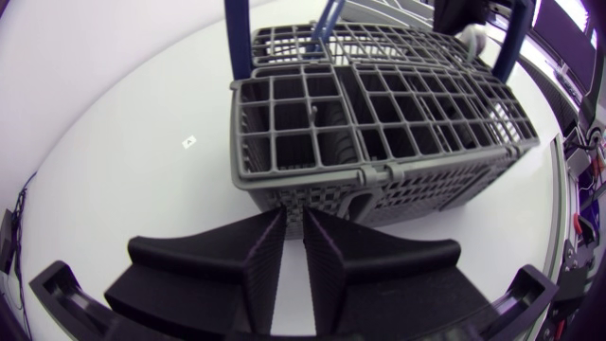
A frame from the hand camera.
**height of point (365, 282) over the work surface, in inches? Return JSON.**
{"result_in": 5.6}

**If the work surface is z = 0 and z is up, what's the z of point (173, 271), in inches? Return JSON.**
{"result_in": 5.7}

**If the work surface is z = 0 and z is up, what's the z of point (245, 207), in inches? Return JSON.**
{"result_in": 0.0}

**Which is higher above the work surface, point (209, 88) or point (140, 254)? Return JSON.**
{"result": "point (140, 254)"}

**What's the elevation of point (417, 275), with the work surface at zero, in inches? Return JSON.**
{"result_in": 5.5}

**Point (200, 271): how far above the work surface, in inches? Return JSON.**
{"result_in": 5.8}

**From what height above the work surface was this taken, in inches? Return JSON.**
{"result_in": 7.5}

